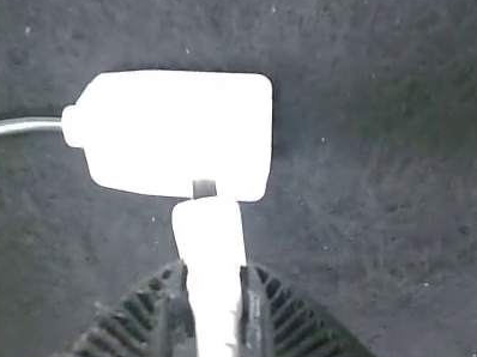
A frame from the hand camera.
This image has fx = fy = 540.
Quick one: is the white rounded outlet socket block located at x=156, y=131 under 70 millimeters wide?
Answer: Yes
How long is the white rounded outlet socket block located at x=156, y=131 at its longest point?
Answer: 55 millimeters
